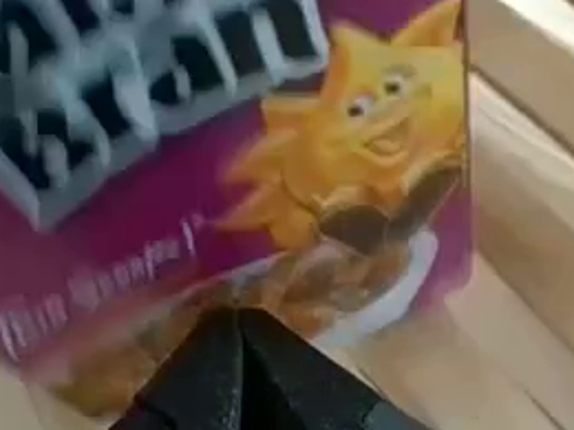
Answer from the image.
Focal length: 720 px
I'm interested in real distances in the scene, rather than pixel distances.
distance from pixel (x=296, y=420) to pixel (x=553, y=409) is roughly 24 cm
Looking through the camera, pixel (x=466, y=400) is about 29 cm away.
Of pixel (x=511, y=203) and pixel (x=553, y=409), the lower depth value goes to pixel (x=553, y=409).
The distance of pixel (x=513, y=102) from pixel (x=511, y=203) is about 18 cm.
